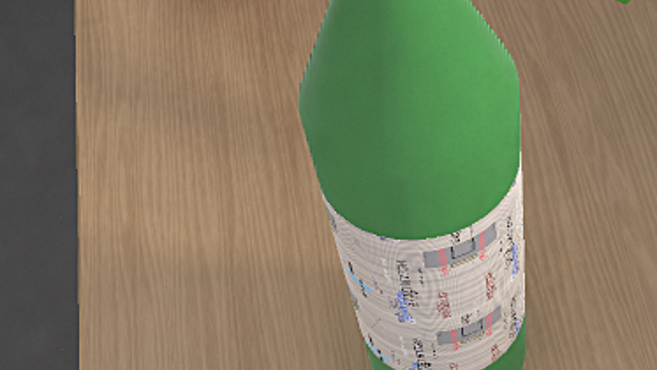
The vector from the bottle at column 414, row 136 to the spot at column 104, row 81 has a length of three hundred fifty-nine millimetres.
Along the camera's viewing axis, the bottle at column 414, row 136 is three hundred forty-nine millimetres out.
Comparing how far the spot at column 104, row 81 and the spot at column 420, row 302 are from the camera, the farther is the spot at column 104, row 81.
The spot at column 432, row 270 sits four hundred one millimetres from the camera.
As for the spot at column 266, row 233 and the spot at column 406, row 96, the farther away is the spot at column 266, row 233.
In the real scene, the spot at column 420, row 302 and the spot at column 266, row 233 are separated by one hundred seventy-eight millimetres, point to point.
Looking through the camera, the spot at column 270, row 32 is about six hundred seventy-one millimetres away.
